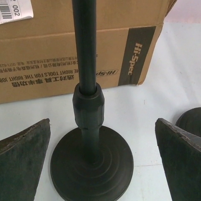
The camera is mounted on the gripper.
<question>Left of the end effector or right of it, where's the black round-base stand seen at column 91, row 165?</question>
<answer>left</answer>
